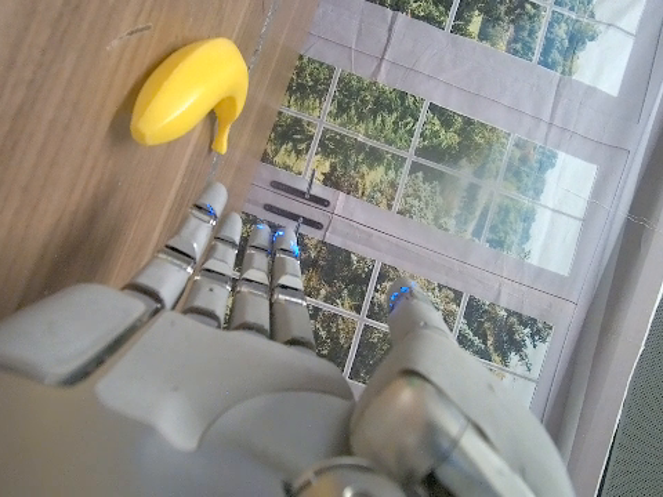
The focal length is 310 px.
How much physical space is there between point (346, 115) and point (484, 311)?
0.482 meters

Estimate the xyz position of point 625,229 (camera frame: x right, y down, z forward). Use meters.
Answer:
(0.623, -0.035, 0.735)

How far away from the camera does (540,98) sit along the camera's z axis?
0.729 metres

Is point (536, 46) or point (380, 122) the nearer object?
point (380, 122)

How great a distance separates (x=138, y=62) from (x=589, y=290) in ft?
2.891

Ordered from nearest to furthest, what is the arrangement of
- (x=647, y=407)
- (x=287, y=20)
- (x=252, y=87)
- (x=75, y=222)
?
1. (x=75, y=222)
2. (x=252, y=87)
3. (x=287, y=20)
4. (x=647, y=407)

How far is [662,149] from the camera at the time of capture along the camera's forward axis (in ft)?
2.483

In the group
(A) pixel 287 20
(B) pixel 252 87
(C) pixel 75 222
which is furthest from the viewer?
(A) pixel 287 20

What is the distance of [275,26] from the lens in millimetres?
406

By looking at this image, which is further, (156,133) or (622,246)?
(622,246)

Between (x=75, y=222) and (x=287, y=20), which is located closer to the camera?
(x=75, y=222)

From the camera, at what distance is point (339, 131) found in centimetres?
65.8

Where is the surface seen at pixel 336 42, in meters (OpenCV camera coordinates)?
(0.006, -0.401, 0.670)

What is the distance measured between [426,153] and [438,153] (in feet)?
0.088

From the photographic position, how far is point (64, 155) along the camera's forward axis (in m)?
0.133

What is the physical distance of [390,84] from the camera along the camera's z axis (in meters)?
0.682

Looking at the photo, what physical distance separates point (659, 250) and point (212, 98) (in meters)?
0.926

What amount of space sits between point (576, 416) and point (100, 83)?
0.932 m

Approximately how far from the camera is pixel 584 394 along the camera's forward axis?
27.75 inches

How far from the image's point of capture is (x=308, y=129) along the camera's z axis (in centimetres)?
64.8

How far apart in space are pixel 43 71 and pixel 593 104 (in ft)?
3.119

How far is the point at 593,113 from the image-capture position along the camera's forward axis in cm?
74.4

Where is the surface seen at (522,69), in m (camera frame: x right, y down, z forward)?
(0.406, -0.355, 0.727)
